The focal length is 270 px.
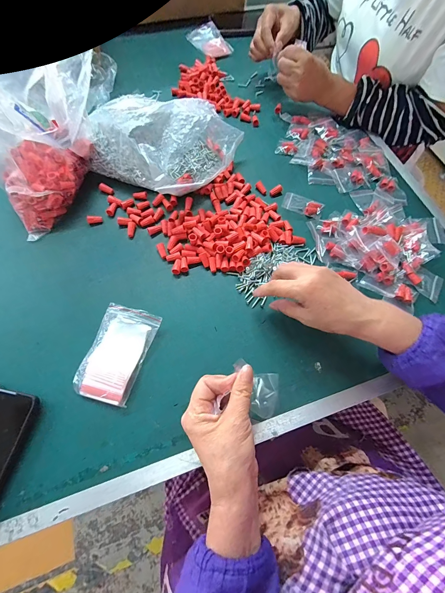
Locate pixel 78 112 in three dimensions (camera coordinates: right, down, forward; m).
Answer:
(-0.152, -0.195, 0.287)

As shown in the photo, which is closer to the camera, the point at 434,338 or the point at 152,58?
the point at 434,338

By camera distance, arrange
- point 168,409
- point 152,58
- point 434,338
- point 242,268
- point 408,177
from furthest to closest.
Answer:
1. point 152,58
2. point 408,177
3. point 242,268
4. point 168,409
5. point 434,338

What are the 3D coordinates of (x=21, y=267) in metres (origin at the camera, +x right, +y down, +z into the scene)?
(-0.290, -0.042, 0.389)

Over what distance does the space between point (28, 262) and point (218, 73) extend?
0.56 m

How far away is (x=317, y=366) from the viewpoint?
1.168 feet

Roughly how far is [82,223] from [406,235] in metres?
0.52

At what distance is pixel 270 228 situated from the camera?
0.42m

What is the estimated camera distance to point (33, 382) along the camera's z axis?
1.071 feet

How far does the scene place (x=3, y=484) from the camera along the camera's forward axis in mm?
291

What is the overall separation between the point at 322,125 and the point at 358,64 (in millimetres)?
187

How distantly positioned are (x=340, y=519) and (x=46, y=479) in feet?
1.01

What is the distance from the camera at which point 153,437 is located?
31.3 cm

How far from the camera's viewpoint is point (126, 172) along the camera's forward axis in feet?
1.44

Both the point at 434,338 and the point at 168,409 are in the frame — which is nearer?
the point at 434,338

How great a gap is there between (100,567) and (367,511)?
1.08m

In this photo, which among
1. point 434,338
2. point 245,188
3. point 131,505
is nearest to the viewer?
point 434,338

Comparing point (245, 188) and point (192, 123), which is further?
point (245, 188)

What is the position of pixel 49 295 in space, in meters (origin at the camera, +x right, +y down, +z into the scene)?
(-0.241, -0.001, 0.375)

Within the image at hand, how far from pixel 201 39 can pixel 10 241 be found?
0.66 meters

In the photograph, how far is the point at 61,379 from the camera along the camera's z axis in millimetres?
331

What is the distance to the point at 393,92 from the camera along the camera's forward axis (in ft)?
1.70

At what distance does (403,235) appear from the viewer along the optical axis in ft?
1.41
